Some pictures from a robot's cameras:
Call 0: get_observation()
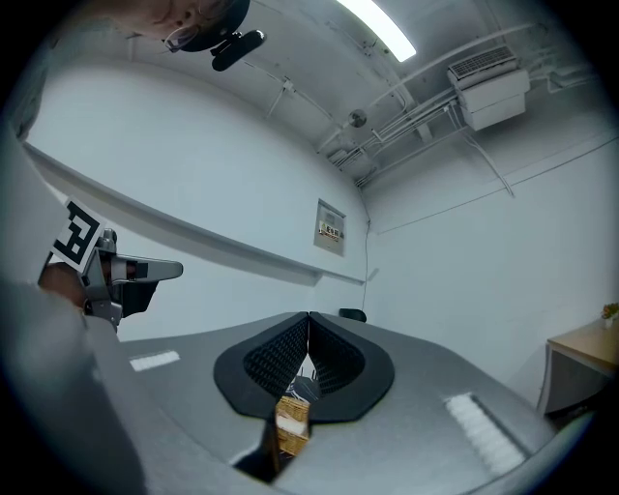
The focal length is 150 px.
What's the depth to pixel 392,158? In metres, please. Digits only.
1.82
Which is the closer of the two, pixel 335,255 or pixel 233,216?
pixel 233,216
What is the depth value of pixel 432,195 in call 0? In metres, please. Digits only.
1.31
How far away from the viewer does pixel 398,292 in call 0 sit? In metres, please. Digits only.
1.35
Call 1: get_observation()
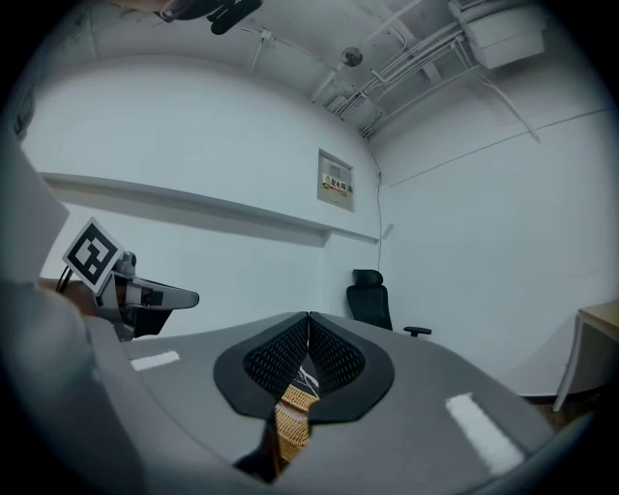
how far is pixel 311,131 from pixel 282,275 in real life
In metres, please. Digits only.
1.31
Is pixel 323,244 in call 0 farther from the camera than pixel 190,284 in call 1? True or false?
true
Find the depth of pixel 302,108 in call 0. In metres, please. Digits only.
1.33
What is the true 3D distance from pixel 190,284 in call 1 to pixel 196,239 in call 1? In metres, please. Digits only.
0.28
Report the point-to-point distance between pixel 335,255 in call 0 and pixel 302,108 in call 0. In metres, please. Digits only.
1.69
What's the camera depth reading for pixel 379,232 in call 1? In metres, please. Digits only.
1.46
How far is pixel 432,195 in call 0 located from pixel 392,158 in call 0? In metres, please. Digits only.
0.89
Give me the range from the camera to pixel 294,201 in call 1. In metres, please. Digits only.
0.98
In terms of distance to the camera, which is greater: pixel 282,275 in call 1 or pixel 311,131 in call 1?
pixel 311,131 in call 1
